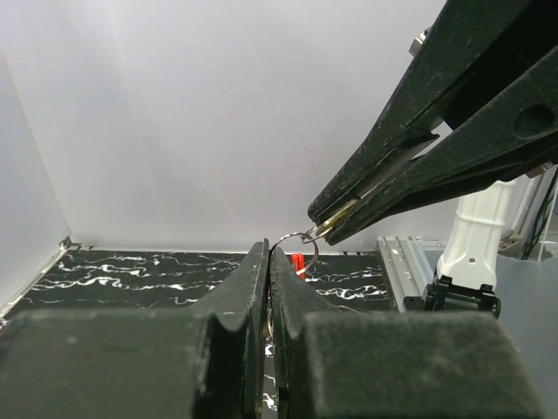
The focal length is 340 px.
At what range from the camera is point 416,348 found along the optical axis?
0.103ft

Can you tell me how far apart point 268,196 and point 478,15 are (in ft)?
2.092

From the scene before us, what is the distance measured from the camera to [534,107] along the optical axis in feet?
0.301

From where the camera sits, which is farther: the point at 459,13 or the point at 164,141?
the point at 164,141

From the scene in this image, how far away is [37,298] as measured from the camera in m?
0.651

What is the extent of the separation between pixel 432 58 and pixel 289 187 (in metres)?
0.606

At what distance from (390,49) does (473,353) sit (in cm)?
62.5

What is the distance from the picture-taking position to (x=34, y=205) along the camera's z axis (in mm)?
732

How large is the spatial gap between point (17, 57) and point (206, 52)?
0.361 metres

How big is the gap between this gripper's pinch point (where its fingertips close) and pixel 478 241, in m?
0.367

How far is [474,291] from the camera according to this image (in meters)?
0.428

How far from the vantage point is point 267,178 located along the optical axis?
70.4 centimetres

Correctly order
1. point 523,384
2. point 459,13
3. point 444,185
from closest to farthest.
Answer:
point 523,384
point 459,13
point 444,185

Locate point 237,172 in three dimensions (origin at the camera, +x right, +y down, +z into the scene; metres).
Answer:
(-0.072, -0.081, 0.703)

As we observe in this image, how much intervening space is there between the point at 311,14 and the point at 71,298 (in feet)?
2.188

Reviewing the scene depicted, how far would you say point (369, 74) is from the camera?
58.3 cm

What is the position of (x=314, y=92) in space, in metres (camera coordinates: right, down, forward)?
(0.074, -0.213, 0.607)

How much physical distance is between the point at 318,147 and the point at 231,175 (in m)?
0.186

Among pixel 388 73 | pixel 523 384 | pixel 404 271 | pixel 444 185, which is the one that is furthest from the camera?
pixel 404 271

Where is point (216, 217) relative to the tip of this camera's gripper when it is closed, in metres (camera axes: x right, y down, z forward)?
(-0.124, -0.006, 0.618)

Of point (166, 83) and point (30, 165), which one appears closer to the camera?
point (166, 83)

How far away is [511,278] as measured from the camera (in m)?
0.654

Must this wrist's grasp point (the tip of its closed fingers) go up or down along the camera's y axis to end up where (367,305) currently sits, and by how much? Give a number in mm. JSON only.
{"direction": "down", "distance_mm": 148}

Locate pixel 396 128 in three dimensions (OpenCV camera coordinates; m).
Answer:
(0.042, -0.028, 0.116)

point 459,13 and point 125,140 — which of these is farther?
point 125,140

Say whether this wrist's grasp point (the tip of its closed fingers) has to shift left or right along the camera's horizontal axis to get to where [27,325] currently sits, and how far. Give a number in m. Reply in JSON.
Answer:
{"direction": "left", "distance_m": 0.022}

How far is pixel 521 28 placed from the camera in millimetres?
97
